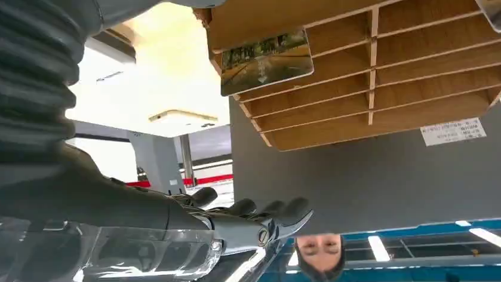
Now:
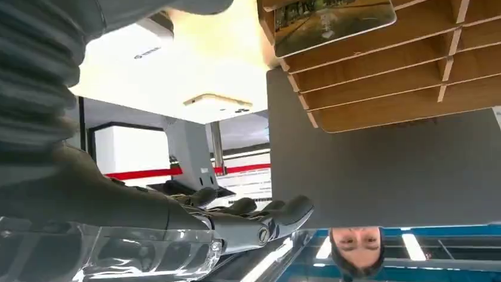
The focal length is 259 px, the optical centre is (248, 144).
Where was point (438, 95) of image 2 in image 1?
[368, 119]
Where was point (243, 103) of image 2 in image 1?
[208, 118]
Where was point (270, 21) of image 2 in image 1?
[219, 61]
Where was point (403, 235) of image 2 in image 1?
[369, 238]
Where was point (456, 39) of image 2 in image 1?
[373, 77]
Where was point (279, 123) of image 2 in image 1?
[240, 141]
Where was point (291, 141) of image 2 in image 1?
[252, 156]
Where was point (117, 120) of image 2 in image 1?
[81, 132]
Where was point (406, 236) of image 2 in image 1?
[372, 238]
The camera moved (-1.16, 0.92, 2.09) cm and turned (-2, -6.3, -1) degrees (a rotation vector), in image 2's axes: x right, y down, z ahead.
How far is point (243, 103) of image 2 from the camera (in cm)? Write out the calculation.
In image 1: (208, 118)
Lens distortion: small
Corrected for the turn = (208, 118) rotated by (2, 6.3, 1) degrees = (237, 109)
Shift in x = 237 - 243 = -6 px, too small to triangulate
Depth by eye ~ 56.0 cm
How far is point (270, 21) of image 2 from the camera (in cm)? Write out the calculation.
In image 1: (219, 61)
Lens distortion: small
Corrected for the turn = (219, 61) rotated by (2, 6.3, 1) degrees = (249, 51)
Shift in y = 51 - 21 = 30 px
Pixels from centre = 51 - 144 = -93 px
Depth = (focal length * move down - pixels from centre * move ahead) / shift = (259 * 0.92 - (-93) * 2.09) / 30 = (238.28 - (-194.37)) / 30 = 432.65 / 30 = 14.4 cm
